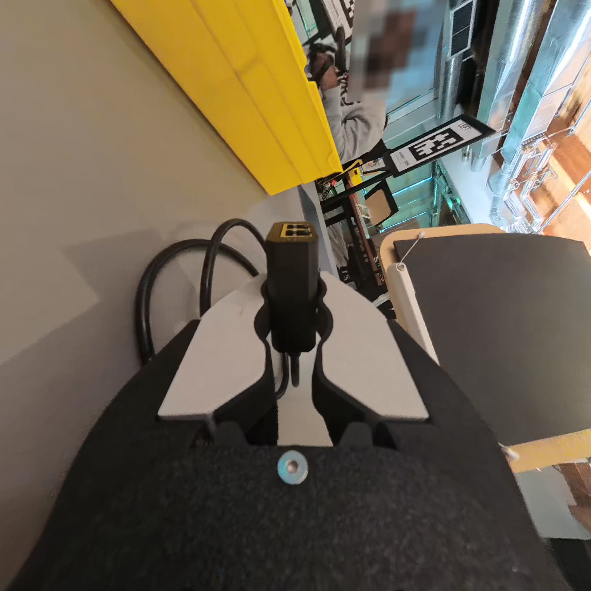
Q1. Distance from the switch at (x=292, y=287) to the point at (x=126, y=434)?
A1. 68 mm.

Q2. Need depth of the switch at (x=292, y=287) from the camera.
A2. 101 mm.

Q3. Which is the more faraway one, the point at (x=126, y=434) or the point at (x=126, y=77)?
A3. The point at (x=126, y=77).

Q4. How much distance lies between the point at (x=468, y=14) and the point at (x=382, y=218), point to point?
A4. 3679 mm.

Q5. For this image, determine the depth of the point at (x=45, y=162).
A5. 110 mm.

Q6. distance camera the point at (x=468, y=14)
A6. 3547 mm.

